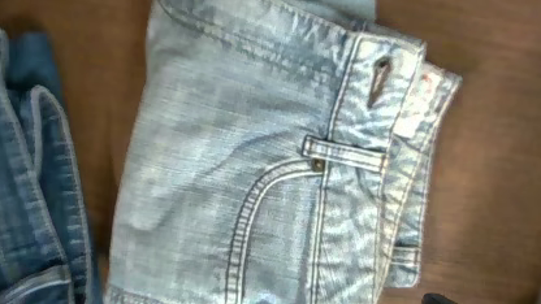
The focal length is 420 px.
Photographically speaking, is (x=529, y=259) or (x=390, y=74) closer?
(x=390, y=74)

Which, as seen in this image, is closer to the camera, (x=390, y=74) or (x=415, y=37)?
(x=390, y=74)

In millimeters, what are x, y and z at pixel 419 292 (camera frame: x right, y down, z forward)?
(103, 99, 306)

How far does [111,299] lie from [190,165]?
0.105 meters

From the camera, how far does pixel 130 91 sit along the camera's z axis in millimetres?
313

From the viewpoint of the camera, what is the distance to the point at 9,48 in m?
0.278

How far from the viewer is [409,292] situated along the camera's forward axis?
30.6 cm

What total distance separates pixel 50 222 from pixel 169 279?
0.300 ft

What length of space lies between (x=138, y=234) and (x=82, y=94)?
0.407 feet

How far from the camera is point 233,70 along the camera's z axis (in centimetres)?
26.4

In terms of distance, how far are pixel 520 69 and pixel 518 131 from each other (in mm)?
42

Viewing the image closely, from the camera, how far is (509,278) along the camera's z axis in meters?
0.305

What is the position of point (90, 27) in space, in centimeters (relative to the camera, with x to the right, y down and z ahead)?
(-13.9, -9.6, 31.5)

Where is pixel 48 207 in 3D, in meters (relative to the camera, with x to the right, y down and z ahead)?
(-0.154, 0.038, 0.275)

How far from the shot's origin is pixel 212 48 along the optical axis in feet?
0.851

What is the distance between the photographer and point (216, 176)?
0.273 meters

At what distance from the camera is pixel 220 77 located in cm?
26.4

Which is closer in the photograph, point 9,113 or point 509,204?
point 9,113

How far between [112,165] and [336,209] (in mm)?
168

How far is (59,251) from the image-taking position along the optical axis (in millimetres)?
271

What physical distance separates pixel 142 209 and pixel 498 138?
245mm
